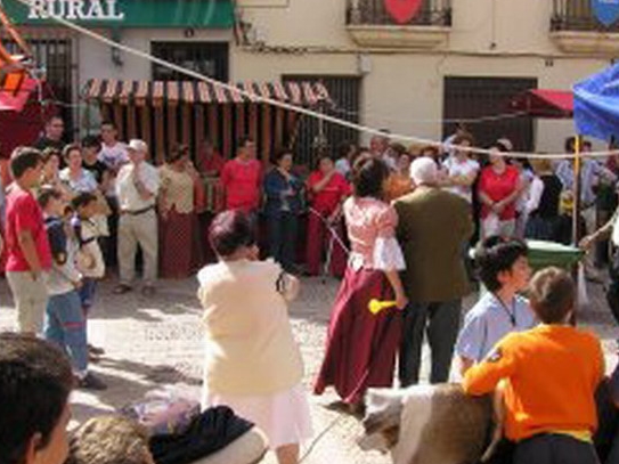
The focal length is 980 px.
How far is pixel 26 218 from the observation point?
6.38 meters

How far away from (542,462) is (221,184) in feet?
28.5

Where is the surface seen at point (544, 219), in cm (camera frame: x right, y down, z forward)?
(288, -15, 1194)

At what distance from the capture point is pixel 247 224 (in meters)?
4.42

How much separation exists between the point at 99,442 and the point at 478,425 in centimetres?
161

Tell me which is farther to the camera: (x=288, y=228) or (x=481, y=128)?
(x=481, y=128)

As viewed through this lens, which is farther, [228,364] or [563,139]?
[563,139]

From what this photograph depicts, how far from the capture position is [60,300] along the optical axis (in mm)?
6644

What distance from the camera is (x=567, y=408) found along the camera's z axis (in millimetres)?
3428

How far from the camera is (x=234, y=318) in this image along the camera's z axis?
442 centimetres

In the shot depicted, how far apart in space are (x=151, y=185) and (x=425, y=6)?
8.74 m

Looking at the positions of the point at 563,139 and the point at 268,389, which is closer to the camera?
the point at 268,389

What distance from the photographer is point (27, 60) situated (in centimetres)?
675

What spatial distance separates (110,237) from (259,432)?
28.7 ft

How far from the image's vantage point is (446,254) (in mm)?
5955

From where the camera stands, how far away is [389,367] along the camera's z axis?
6.14 m

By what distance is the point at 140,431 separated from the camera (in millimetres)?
2646

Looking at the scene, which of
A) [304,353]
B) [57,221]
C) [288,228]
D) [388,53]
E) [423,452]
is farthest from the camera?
[388,53]

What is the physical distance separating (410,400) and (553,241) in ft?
28.6

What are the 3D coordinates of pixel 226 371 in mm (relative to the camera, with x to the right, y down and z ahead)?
(-379, 634, 4463)

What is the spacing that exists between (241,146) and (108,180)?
5.37 ft

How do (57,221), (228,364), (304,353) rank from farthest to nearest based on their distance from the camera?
1. (304,353)
2. (57,221)
3. (228,364)

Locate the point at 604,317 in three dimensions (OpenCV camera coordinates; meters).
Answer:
(3.00, 0.87, 9.83)
